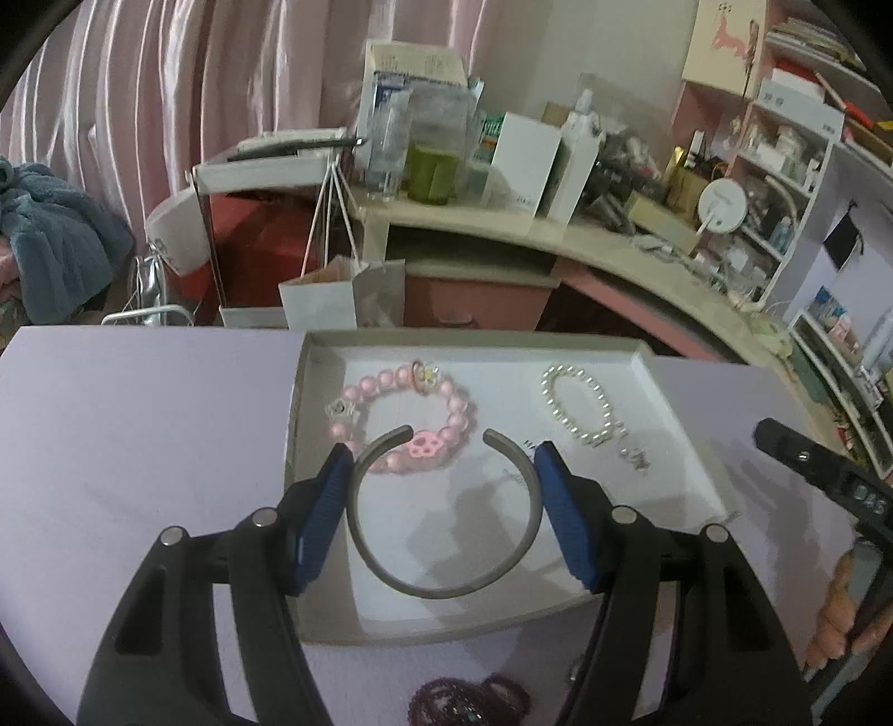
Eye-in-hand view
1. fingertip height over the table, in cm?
To bring its tips level with the table, the hand must descend 7 centimetres.
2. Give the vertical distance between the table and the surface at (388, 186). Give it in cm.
The surface at (388, 186) is 3 centimetres above the table.
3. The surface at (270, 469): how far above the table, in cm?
Measured up from the table, the surface at (270, 469) is at 0 centimetres.
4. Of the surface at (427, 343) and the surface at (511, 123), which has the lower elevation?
The one that's lower is the surface at (427, 343).
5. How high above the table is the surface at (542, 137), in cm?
Relative to the table, the height of the surface at (542, 137) is 16 centimetres.
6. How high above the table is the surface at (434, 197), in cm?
The surface at (434, 197) is 2 centimetres above the table.
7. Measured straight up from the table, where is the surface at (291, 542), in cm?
Measured up from the table, the surface at (291, 542) is at 10 centimetres.
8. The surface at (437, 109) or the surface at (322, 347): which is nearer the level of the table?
The one that's lower is the surface at (322, 347).
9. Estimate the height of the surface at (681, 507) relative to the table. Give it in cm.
The surface at (681, 507) is 0 centimetres above the table.
